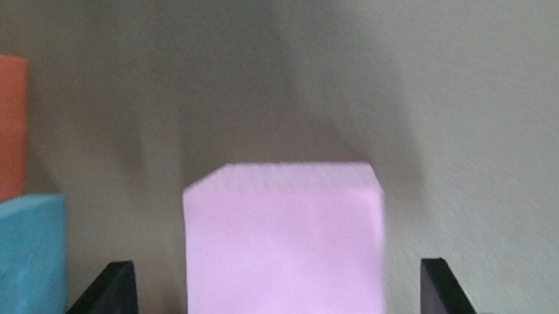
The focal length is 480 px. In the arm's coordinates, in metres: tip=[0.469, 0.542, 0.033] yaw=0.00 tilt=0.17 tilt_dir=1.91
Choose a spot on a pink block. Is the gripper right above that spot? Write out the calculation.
Pink block: at (285, 238)
Spot straight below the gripper: (279, 267)
Offset right in the image ≈ 0.005 m
Offset up in the image ≈ 0.016 m
Image right, in the arm's axes = (cos(yaw), sin(yaw)) = (cos(0.00), sin(0.00)) = (1.000, 0.000)
Image up, in the arm's axes = (-sin(yaw), cos(yaw)) = (0.000, 1.000)
Move = offset right · image right + offset up · image up = 0.005 · (1.000, 0.000) + 0.016 · (0.000, 1.000) = (0.005, 0.016) m
New position = tip + move = (0.469, 0.542) + (0.005, 0.016) = (0.474, 0.558) m
Distance to move = √(0.005² + 0.016²) = 0.017 m
Lined up (within 0.02 m)? 0.017 < 0.02, so yes
